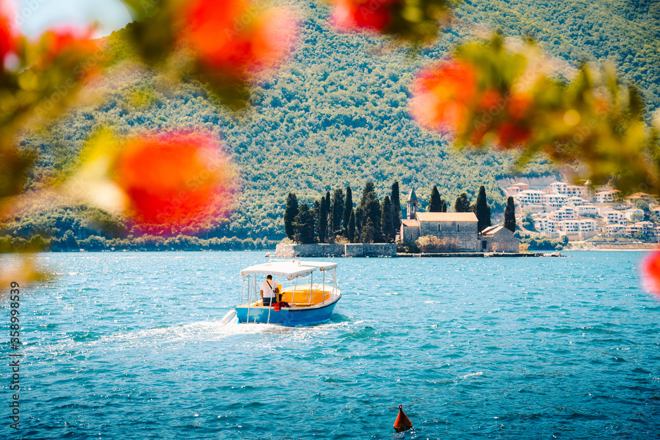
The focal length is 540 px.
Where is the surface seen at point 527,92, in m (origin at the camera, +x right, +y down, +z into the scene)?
(0.56, -0.36, 1.52)

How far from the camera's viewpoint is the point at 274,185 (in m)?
11.9

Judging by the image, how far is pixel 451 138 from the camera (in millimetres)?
1599

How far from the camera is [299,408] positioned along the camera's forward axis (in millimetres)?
13297

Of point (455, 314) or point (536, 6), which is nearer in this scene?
point (536, 6)

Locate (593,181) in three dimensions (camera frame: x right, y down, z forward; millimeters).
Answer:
(757, -110, 1547)

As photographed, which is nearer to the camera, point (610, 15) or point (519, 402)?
point (610, 15)

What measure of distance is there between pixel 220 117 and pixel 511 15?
2.75m

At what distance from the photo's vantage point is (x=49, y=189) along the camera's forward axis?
4.64 ft

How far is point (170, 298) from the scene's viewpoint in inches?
1542

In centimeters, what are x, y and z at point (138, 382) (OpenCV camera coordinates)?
(-538, 457, 1513)

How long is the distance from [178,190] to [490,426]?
40.6 feet

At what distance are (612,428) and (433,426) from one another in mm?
3972

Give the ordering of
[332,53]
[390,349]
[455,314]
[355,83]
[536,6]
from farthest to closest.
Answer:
[455,314], [390,349], [355,83], [536,6], [332,53]

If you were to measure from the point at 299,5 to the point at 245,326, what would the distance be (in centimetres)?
2206

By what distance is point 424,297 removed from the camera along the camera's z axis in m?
39.2

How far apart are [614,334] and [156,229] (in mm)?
26515

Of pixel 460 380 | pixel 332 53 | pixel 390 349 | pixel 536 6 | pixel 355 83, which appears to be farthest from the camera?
pixel 390 349

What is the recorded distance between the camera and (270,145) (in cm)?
551

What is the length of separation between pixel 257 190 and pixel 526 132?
437 centimetres

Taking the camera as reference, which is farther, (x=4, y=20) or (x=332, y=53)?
(x=332, y=53)

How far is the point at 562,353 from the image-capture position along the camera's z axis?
19781 mm

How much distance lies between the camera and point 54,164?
1421mm
